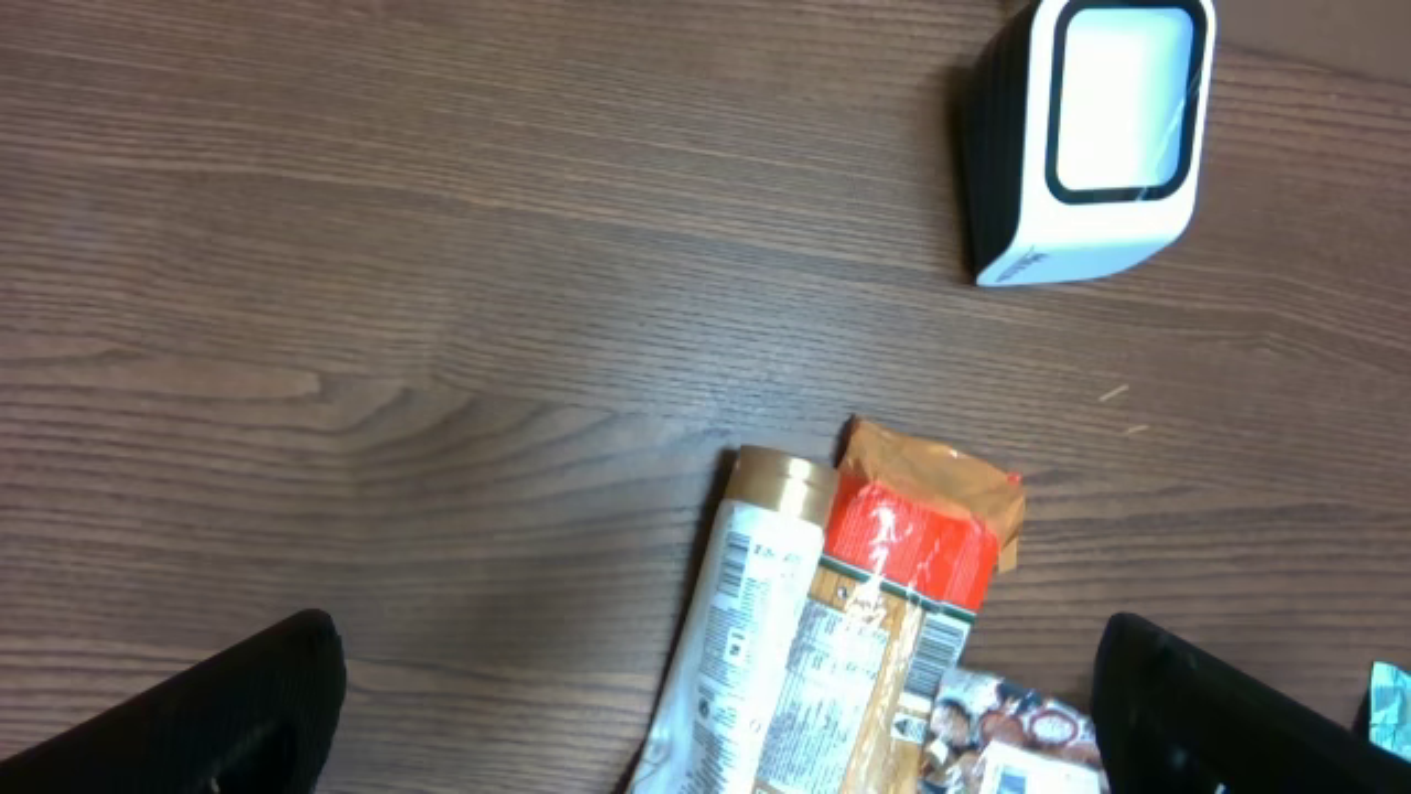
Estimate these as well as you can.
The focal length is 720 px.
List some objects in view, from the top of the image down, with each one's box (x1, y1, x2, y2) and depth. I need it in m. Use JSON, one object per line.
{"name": "red and brown packet", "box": [756, 419, 1023, 794], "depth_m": 0.326}
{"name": "white tube with gold cap", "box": [628, 446, 838, 794], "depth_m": 0.301}
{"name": "patterned snack packet", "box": [917, 668, 1107, 794], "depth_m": 0.336}

